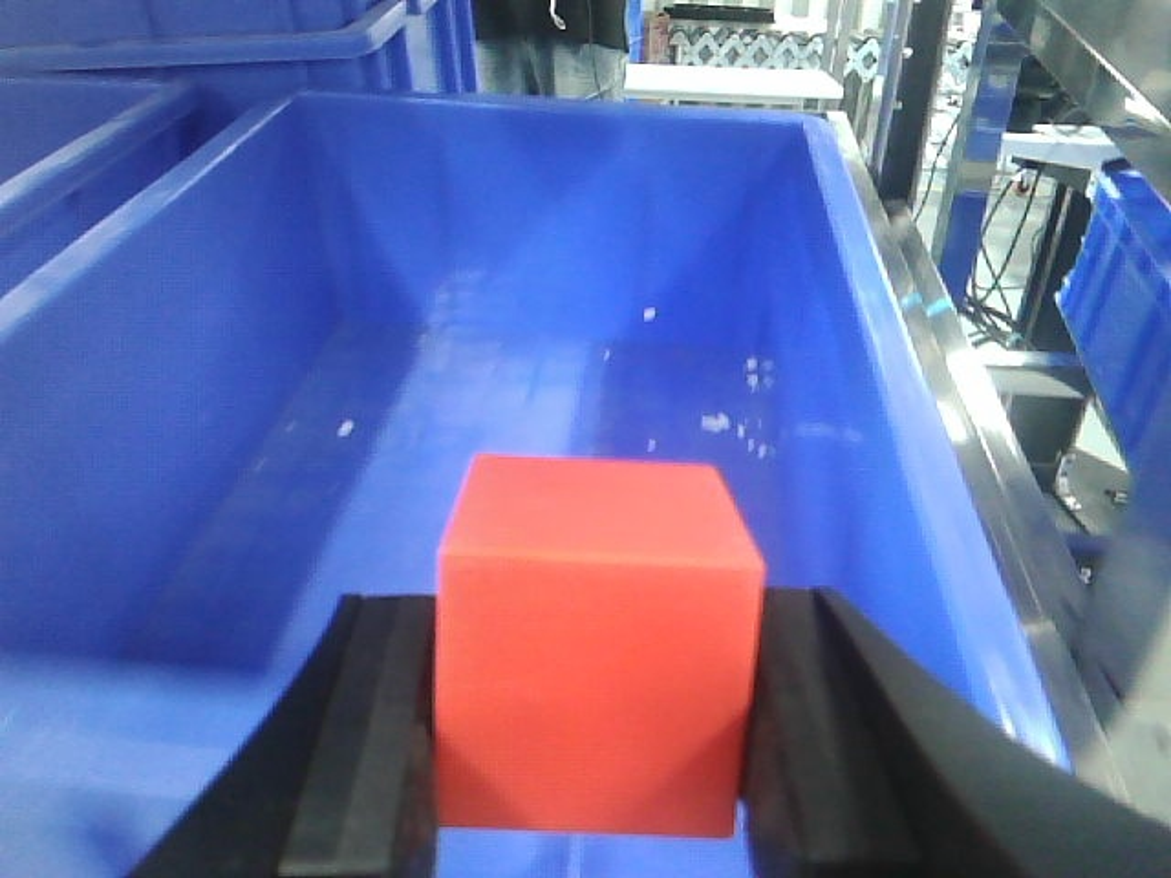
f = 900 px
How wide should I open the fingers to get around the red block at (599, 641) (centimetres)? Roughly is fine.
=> About 4 cm across.
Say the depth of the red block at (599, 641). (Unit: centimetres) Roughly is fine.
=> Approximately 10 cm.
